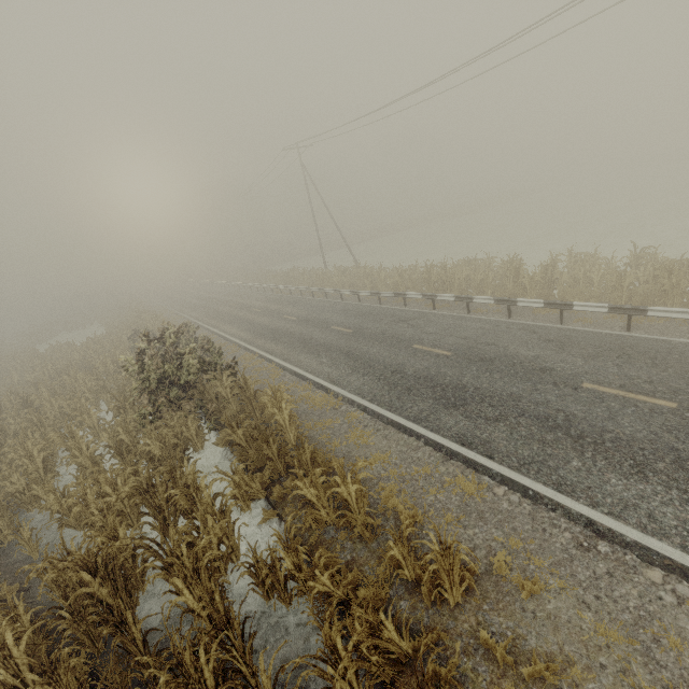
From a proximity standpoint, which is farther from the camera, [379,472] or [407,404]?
[407,404]

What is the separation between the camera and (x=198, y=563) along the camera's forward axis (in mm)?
5441

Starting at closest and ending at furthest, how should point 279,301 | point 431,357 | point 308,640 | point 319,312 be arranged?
point 308,640 < point 431,357 < point 319,312 < point 279,301

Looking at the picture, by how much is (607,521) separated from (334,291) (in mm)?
19938

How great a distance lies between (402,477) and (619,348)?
758 centimetres

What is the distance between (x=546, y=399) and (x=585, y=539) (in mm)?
3666

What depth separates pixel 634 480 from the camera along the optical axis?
6031 millimetres

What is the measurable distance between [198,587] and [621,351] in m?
11.6

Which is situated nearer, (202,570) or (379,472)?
(202,570)

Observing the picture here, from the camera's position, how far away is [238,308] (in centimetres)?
2908

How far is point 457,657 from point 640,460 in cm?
484

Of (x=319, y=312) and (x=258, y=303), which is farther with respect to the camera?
(x=258, y=303)

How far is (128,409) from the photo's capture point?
504 inches

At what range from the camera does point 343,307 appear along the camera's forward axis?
21.5 meters

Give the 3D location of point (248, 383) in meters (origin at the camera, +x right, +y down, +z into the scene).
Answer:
(-3.02, 1.23, 10.81)

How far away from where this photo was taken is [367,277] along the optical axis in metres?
24.3

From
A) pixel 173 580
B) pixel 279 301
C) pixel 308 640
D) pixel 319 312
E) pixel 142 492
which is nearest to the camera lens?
pixel 173 580

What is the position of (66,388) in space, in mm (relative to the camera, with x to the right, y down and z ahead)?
(-14427, 2260, 17859)
